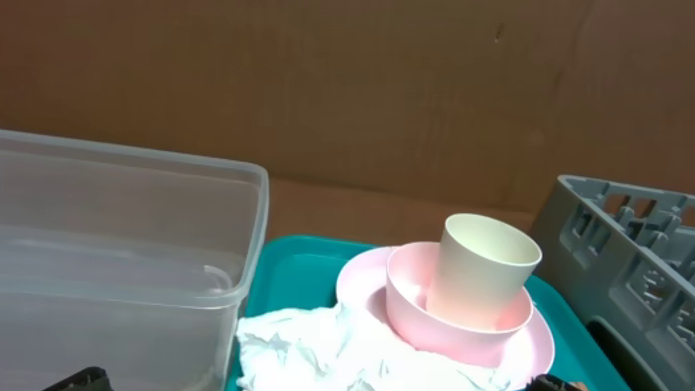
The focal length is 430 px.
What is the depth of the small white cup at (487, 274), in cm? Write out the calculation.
Actual span ≈ 6.4 cm
Endpoints: (438, 262), (523, 283)
Apparent span = √((523 − 438)² + (283 − 262)²) = 88 px
Distance = focal length × actual span ÷ apparent span = 430 × 6.4 ÷ 88 = 31.3 cm
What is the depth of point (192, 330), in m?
0.228
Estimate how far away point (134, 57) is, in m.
0.563
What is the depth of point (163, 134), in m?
0.611
